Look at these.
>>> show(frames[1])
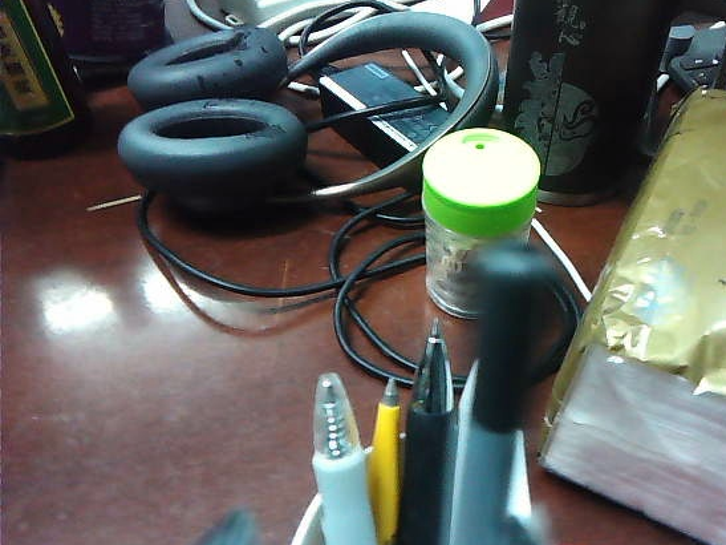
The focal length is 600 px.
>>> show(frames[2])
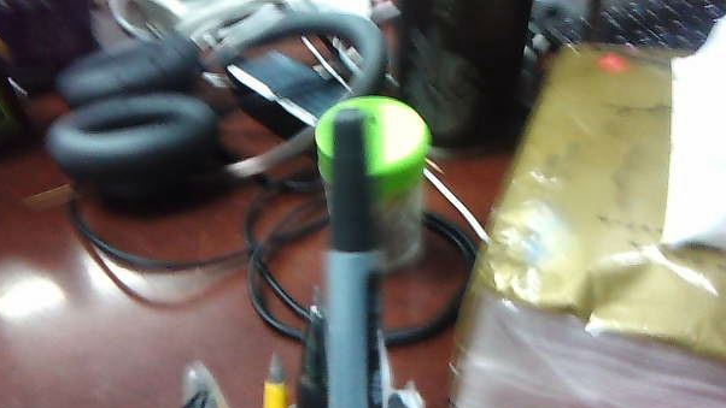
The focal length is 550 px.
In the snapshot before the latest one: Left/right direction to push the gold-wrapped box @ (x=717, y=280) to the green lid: left.
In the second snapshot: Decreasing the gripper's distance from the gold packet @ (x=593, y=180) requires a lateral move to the right.
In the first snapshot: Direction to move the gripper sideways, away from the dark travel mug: left.
